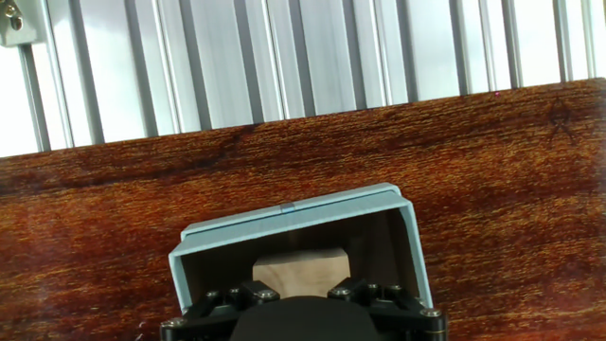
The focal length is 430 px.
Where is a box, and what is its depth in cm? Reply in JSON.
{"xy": [356, 211], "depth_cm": 25.6}
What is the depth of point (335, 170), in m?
0.33
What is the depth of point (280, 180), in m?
0.33
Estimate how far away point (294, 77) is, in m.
0.33
